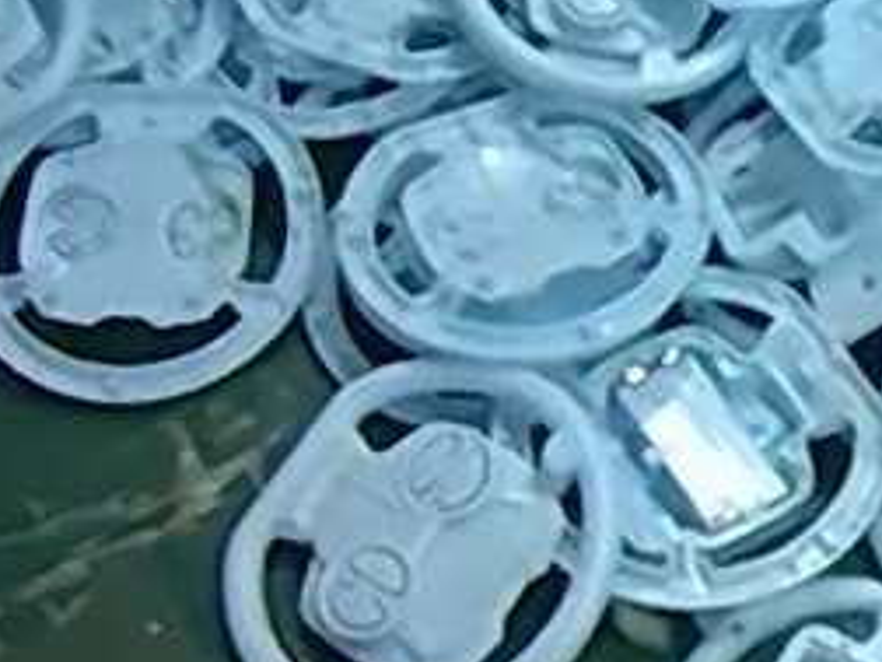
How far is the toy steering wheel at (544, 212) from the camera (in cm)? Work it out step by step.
Edges: (332, 228), (712, 228)
Physical span ≈ 11.4 cm
Span in the image = 712 - 332 = 380 px
Focal length ≈ 1970 px
Distance = focal length · physical span / span in the image = 1970 · 11.4 / 380 = 59.1 cm
